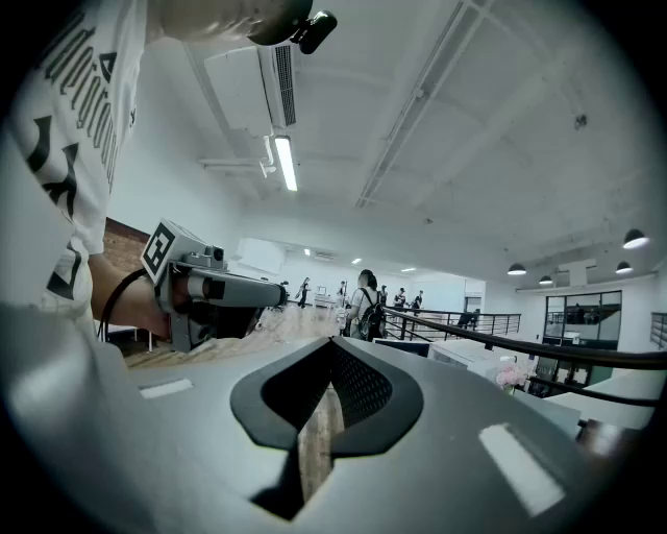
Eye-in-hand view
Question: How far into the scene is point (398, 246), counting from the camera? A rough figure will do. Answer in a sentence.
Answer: The depth of point (398, 246) is 3.9 m.

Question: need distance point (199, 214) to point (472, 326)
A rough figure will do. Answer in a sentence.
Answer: As the crow flies, point (199, 214) to point (472, 326) is 8.0 m.

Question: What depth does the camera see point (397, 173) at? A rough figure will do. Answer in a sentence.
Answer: The camera's distance to point (397, 173) comes out to 2.7 m.

